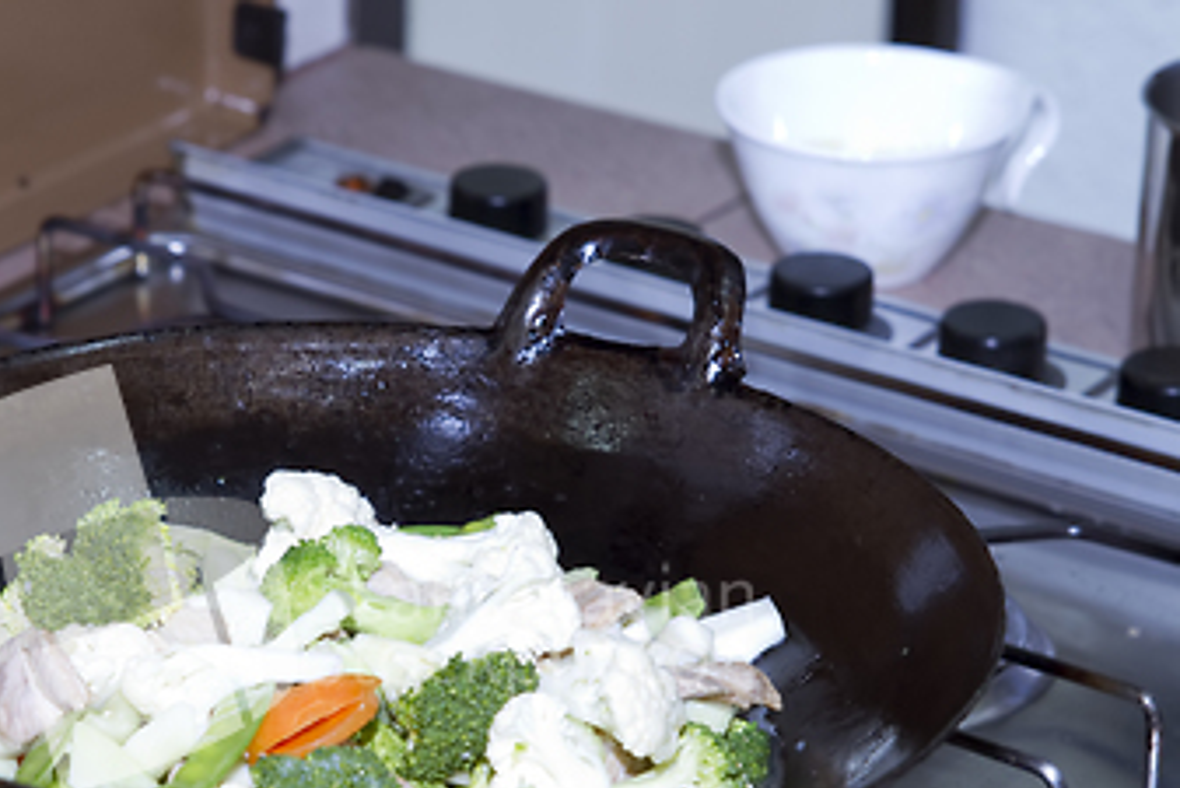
[request] Now find how far the carrot slice seen at (316, 716) is from the broccoli floret seen at (348, 579). (Unit: cm)
[reply] 6.5 centimetres
[request] To grasp the broccoli floret seen at (348, 579), what opening width is needed? (Unit: cm)
[reply] 3.7 centimetres
[request] Give the true size of the carrot slice seen at (316, 716) along its longest axis. (Unit: cm)
[reply] 3.7 centimetres
